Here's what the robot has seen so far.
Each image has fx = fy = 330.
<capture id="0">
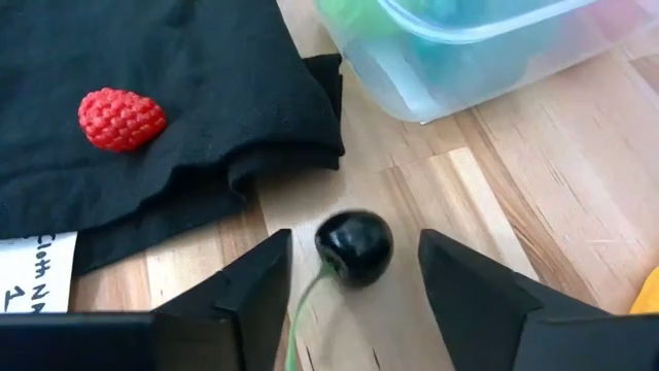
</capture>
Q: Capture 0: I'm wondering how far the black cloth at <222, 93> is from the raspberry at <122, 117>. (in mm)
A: 37
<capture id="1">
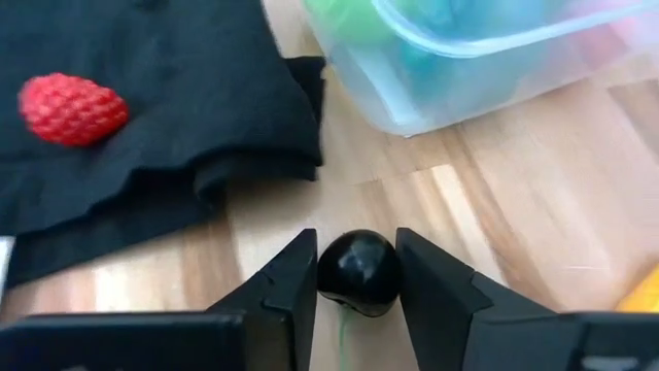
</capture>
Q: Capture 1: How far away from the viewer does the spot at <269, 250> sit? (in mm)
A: 114
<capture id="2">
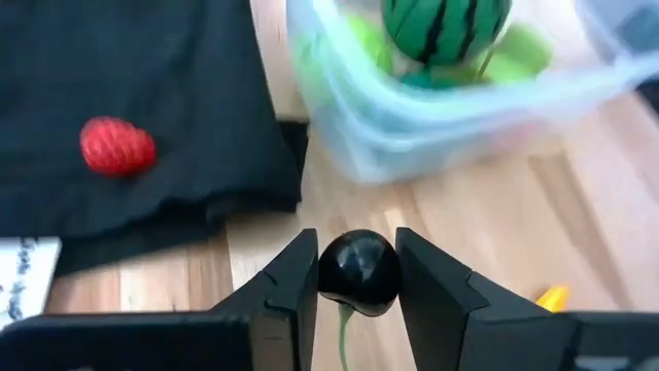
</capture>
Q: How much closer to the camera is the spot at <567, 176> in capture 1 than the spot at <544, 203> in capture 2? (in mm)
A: 58
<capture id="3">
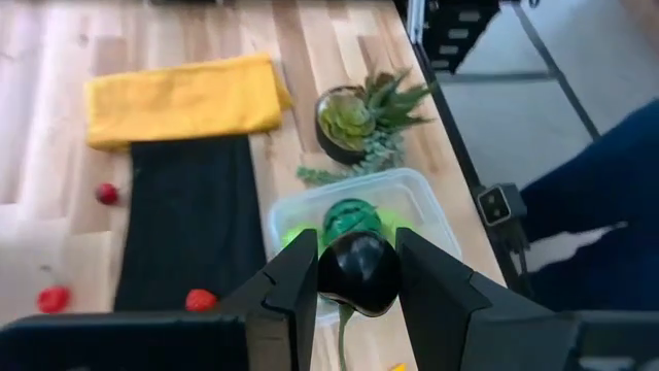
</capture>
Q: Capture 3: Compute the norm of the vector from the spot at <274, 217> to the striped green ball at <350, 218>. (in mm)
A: 74
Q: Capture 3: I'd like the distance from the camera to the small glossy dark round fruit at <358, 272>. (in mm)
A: 91
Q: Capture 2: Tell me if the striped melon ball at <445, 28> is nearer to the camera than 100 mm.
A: No.
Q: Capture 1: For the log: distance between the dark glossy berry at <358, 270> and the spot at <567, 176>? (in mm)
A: 108
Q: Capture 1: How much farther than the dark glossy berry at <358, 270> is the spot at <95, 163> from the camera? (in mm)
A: 21
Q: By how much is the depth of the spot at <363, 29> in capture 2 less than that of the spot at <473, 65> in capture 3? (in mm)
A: 1709
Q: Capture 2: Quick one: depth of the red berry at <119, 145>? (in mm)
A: 141
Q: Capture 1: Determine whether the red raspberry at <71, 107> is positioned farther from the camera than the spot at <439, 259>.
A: Yes.
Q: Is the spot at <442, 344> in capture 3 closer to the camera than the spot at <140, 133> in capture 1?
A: Yes.
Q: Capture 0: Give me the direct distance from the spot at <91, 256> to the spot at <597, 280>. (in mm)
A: 181
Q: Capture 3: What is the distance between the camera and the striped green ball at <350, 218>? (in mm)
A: 327
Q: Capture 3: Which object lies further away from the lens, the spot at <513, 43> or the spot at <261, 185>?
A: spot at <513, 43>
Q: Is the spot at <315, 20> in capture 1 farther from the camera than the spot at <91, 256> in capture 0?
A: Yes.
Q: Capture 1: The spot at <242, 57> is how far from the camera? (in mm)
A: 114
